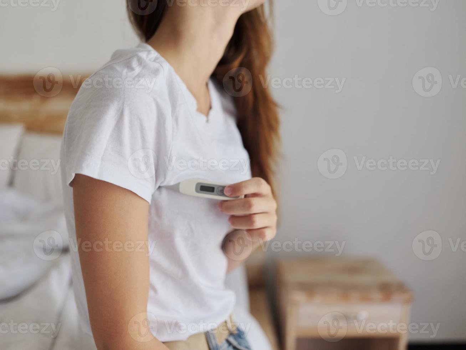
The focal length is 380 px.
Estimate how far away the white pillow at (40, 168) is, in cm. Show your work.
Edge pixels: (37, 133), (37, 198)
True size ~ 27.7 cm
Size in the image = 198 - 133 = 65 px
Depth = focal length * true size / size in the image = 380 * 27.7 / 65 = 161.9 cm
